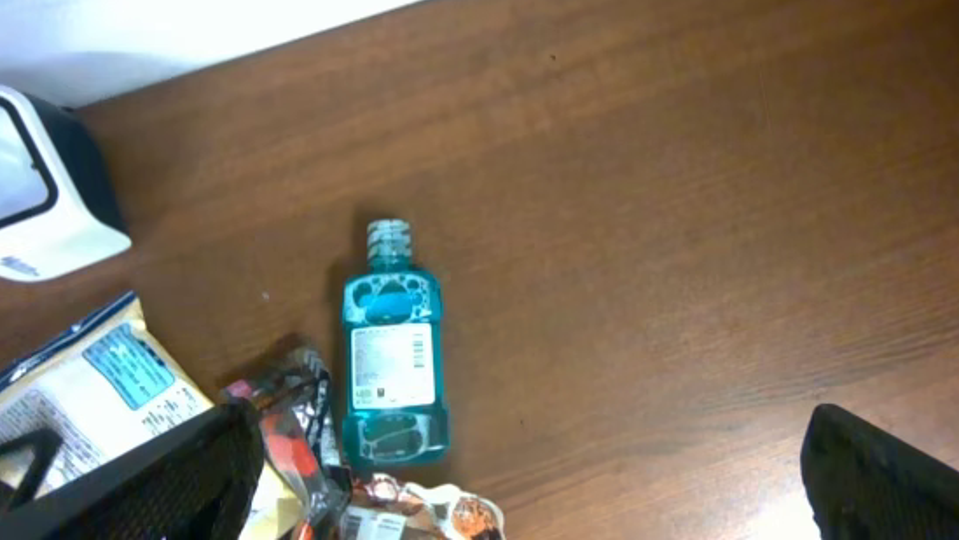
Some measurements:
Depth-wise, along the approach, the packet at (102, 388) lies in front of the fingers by 23 cm.
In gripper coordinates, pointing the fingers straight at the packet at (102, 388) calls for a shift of 29 cm to the left and 19 cm down.
